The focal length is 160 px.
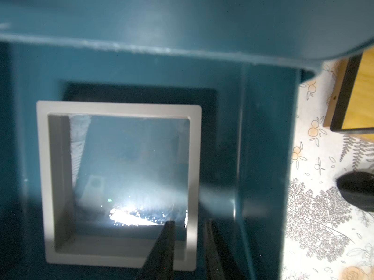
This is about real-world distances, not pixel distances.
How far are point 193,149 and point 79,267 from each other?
127 millimetres

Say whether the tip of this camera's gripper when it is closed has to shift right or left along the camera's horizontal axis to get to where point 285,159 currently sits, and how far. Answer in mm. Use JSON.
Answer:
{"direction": "right", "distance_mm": 39}

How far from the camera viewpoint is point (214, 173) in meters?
0.126

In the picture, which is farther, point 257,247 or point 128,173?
point 128,173

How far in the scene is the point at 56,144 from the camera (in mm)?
112

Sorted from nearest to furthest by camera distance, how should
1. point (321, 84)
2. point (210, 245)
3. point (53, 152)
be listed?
point (210, 245) < point (53, 152) < point (321, 84)

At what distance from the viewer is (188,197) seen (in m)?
0.108

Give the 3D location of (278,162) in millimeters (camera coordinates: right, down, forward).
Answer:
(42, 9, 71)

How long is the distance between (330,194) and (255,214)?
0.178 metres

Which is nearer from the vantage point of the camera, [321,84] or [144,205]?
[144,205]

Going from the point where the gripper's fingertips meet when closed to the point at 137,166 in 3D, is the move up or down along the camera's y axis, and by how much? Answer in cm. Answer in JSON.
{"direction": "up", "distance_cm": 3.1}

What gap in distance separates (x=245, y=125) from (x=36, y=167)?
0.545ft

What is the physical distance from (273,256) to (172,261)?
5.0 centimetres

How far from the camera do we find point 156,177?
12.5cm

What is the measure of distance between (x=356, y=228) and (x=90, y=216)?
12.17 inches

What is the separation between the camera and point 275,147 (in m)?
0.074

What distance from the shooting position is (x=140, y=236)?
0.129m

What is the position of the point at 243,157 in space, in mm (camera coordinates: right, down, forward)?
(43, 12, 119)

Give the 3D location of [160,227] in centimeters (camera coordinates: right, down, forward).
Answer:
(-2.2, 6.6, 12.8)

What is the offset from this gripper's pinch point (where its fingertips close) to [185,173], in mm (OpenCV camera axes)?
(-3, -26, 28)

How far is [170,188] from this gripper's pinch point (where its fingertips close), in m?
0.037

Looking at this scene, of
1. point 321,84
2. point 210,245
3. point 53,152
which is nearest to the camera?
point 210,245

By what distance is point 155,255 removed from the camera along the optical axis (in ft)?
0.220

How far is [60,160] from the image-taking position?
116 millimetres

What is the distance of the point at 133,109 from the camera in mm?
102

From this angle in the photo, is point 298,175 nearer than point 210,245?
No

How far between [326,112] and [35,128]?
0.304m
